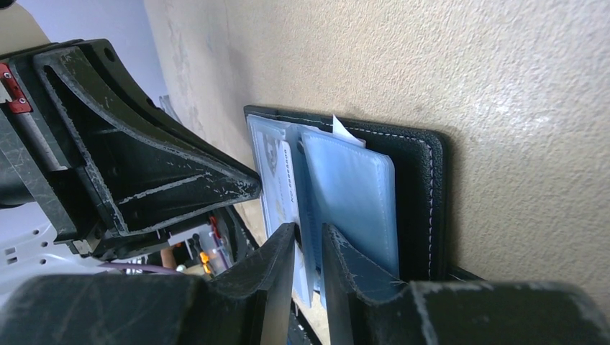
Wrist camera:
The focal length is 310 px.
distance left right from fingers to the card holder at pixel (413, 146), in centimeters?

Right by 3.1 cm

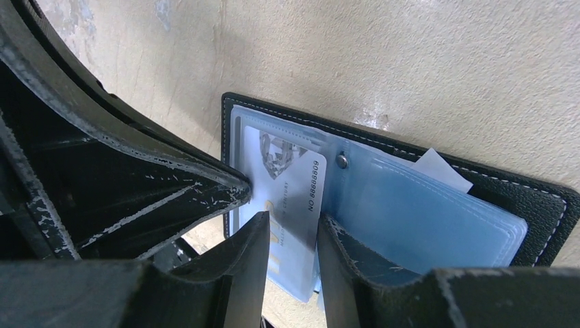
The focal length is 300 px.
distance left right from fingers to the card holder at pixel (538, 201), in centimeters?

Right by 7.8 cm

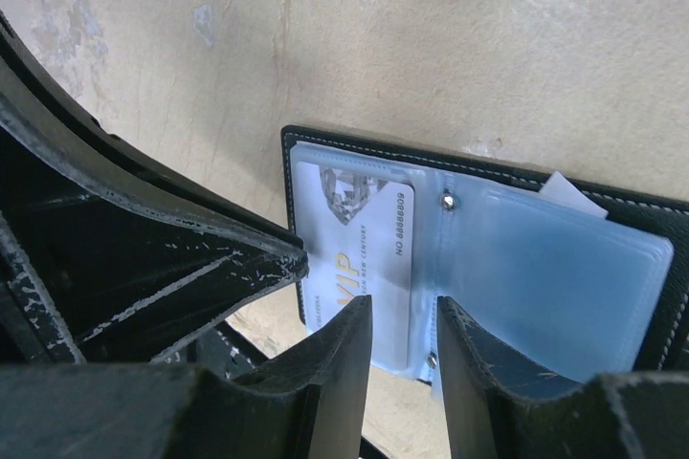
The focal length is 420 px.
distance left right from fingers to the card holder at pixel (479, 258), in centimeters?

Right by 2.6 cm

